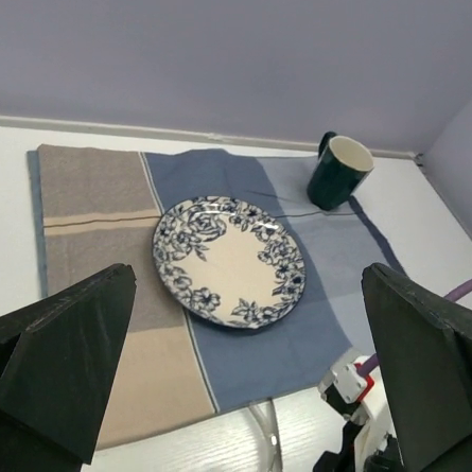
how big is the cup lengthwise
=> The longest side of the cup is approximately 124 millimetres.
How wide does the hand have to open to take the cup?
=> The breadth of the cup is about 77 millimetres.
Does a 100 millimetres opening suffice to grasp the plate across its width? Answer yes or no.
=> no
